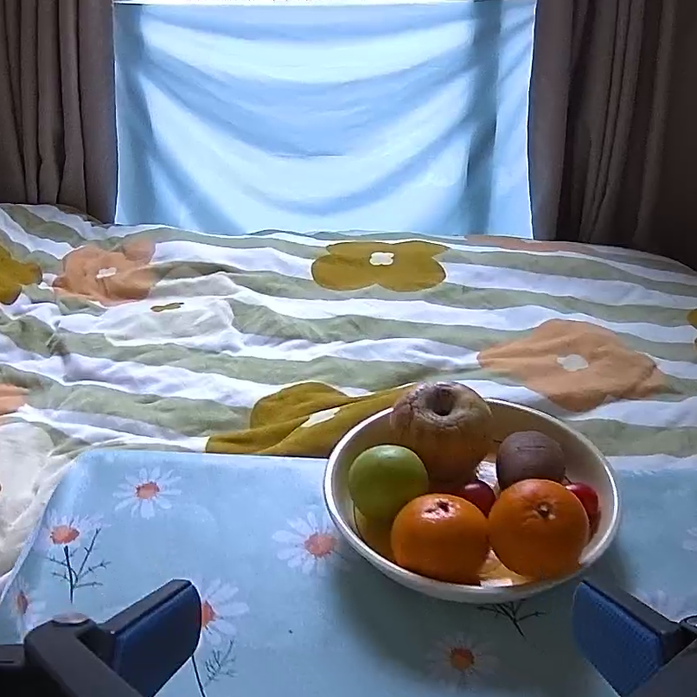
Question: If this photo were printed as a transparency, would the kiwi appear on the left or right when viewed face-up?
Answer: right

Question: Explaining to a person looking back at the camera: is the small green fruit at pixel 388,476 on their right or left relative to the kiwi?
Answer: right

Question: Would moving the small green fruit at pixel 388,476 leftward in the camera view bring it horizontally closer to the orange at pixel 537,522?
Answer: no

